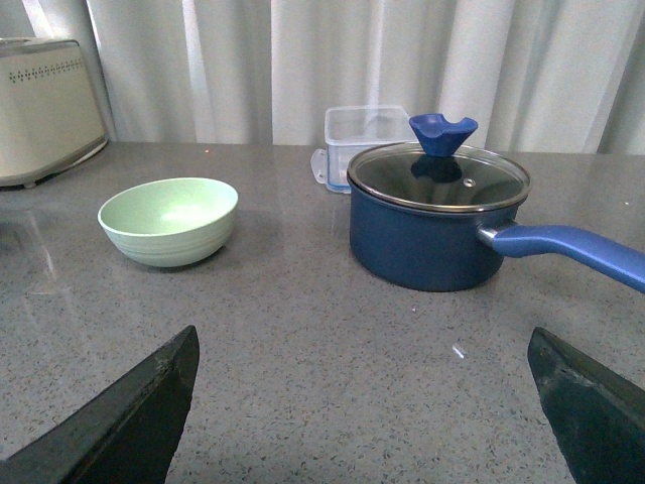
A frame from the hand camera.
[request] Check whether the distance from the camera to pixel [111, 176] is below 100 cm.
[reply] yes
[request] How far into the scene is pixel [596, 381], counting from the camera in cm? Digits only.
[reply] 7.8
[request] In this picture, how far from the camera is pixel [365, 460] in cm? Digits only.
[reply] 23.2
